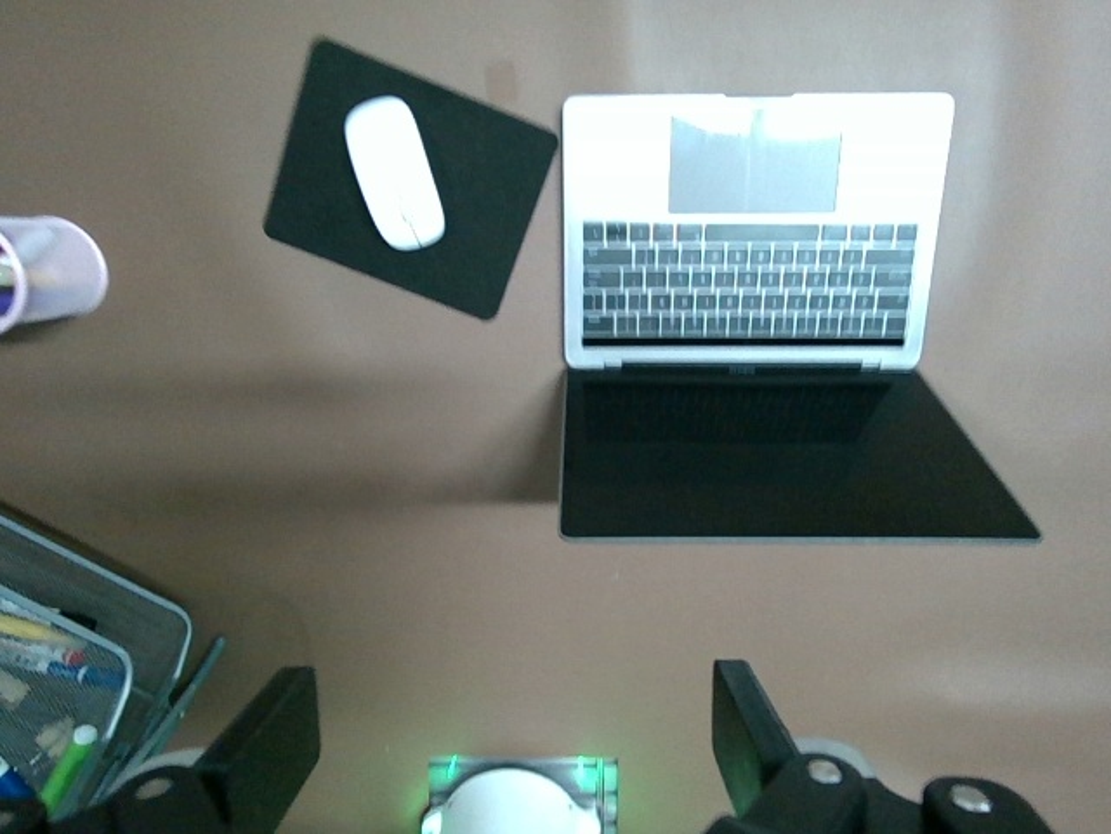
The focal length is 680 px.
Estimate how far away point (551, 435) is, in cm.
60.2
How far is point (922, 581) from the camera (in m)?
0.628
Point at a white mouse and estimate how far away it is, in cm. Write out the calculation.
Position in the image: (387, 155)
Endpoints: (370, 100), (417, 249)
Apparent size = sqrt((417 - 370)**2 + (249 - 100)**2) = 156 px
Physical size ~ 11.7 cm
Depth = focal length * physical size / apparent size = 680 * 11.7 / 156 = 51.0 cm
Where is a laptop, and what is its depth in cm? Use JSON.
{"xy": [750, 238], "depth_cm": 54.6}
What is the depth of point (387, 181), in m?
0.527
